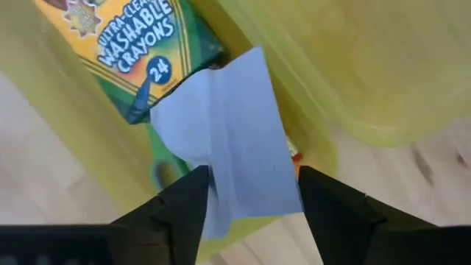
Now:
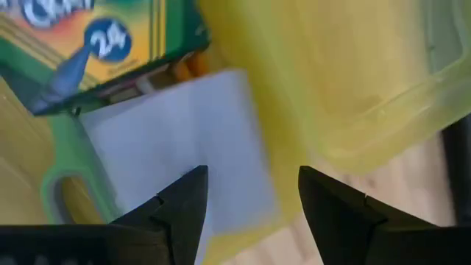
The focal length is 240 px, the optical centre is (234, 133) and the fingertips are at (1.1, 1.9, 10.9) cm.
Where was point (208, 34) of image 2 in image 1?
[219, 46]
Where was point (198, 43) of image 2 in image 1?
[212, 55]
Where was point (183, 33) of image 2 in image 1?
[201, 52]
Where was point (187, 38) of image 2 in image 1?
[203, 54]
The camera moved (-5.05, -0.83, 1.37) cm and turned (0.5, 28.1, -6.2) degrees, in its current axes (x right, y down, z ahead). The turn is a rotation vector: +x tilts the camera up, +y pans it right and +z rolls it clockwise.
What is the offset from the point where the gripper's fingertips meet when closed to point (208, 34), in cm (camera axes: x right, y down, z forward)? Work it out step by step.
In image 1: (219, 46)
Lens distortion: small
Without the rotation = (219, 46) rotated by (-0.5, -28.1, 6.2) degrees = (99, 26)
Parallax in x = 99 − 208 = -109 px
Pixels from centre = 99 − 234 = -135 px
Depth = (focal length × move right − pixels from centre × move ahead) / parallax = (240 × (-5.05) − (-135) × 1.37) / (-109) = (-1212 − (-184.95)) / (-109) = -1027.05 / (-109) = 9.4 cm
Right of the camera = (x − centre x) × depth / focal length = (208 − 234) × 9.4 / 240 = -1.0 cm
Down from the camera = (y − centre y) × depth / focal length = (34 − 133) × 9.4 / 240 = -3.9 cm
From the fingertips = (right, down, depth) − fingertips = (-1.0, -3.9, 9.4) − (1.1, 1.9, 10.9) = (-2.1, -5.8, -1.5) cm
Would closing now pinch that exact spot? no
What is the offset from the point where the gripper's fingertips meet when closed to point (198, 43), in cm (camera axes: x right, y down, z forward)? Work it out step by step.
In image 1: (212, 55)
Lens distortion: small
Without the rotation = (212, 55) rotated by (-0.5, -28.1, 6.2) degrees = (88, 34)
Parallax in x = 88 − 198 = -110 px
Pixels from centre = 88 − 234 = -146 px
Depth = (focal length × move right − pixels from centre × move ahead) / parallax = (240 × (-5.05) − (-146) × 1.37) / (-110) = (-1212 − (-200.02)) / (-110) = -1011.98 / (-110) = 9.2 cm
Right of the camera = (x − centre x) × depth / focal length = (198 − 234) × 9.2 / 240 = -1.4 cm
Down from the camera = (y − centre y) × depth / focal length = (43 − 133) × 9.2 / 240 = -3.4 cm
From the fingertips = (right, down, depth) − fingertips = (-1.4, -3.4, 9.2) − (1.1, 1.9, 10.9) = (-2.5, -5.3, -1.7) cm
Would closing now pinch that exact spot? no
